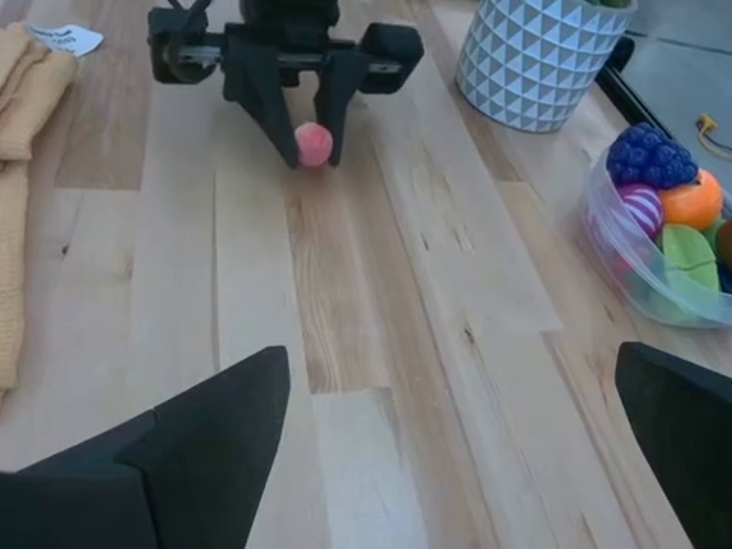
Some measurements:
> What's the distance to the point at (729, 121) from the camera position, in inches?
Approximately 110.9in.
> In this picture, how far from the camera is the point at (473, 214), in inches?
The camera is 14.9in from the point at (473, 214).
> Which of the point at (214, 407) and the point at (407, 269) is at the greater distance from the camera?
I think the point at (407, 269).
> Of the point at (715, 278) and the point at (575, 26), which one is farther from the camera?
The point at (575, 26) lies farther out.
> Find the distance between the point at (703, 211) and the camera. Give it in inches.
Around 14.1in.
